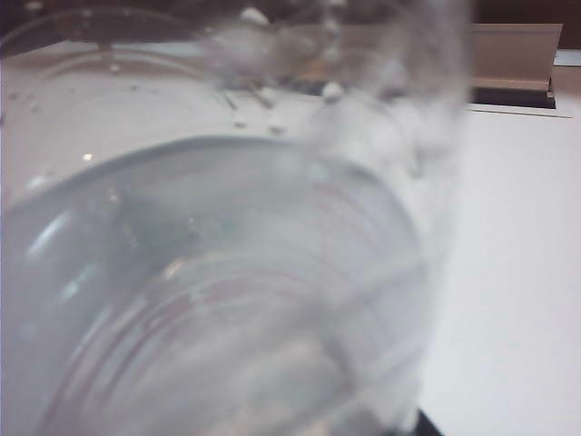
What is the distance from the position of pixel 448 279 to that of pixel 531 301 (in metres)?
0.04

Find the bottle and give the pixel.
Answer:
(228,273)

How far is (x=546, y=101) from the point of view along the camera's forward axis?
397 millimetres

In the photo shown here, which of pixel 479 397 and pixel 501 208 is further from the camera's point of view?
pixel 501 208

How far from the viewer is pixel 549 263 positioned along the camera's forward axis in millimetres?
218

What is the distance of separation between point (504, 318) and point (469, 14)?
1.287 ft

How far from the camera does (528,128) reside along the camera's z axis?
352 millimetres

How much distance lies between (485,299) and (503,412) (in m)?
0.06

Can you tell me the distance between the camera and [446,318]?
0.20 m

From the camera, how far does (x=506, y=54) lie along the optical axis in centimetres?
44.4

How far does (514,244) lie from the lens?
233 millimetres

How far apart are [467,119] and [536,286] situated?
217mm

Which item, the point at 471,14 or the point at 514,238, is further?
the point at 471,14

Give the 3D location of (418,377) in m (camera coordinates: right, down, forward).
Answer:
(0.051, 0.066, 0.171)

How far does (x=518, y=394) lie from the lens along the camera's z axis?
16.1cm

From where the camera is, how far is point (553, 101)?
0.40 meters

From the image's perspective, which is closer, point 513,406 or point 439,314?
point 513,406

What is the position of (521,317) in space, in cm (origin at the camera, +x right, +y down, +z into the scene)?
(10.4, 4.6, 19.1)
